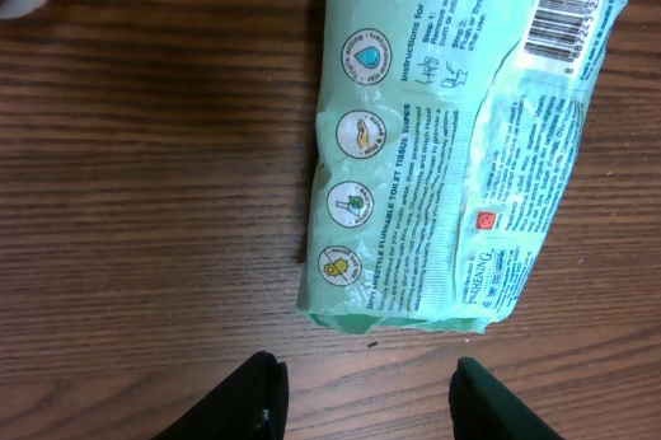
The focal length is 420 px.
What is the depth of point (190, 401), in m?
0.173
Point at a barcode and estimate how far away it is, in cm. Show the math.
Location: (558, 29)
Endpoints: (533, 20), (587, 34)
Span in pixels = √((587 − 533)² + (34 − 20)²) = 56 px
True span ≈ 1.4 cm
Depth = focal length × true span / span in pixels = 420 × 1.4 / 56 = 10.5 cm
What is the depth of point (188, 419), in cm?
6.4
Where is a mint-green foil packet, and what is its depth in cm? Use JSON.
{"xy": [459, 76], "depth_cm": 10.6}
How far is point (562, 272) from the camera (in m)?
0.168
